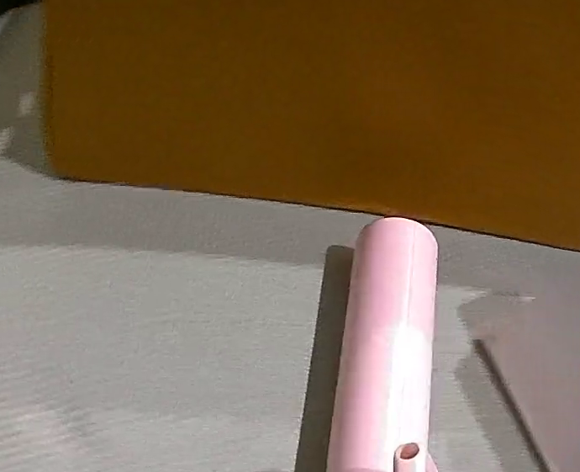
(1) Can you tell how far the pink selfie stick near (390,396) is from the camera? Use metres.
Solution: 0.149 metres
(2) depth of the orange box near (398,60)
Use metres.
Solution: 0.165 metres
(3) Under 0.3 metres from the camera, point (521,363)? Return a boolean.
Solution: true
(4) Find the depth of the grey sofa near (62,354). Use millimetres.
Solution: 173 millimetres
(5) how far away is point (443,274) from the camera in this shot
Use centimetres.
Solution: 21.9 centimetres
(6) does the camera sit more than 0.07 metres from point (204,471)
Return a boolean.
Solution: true
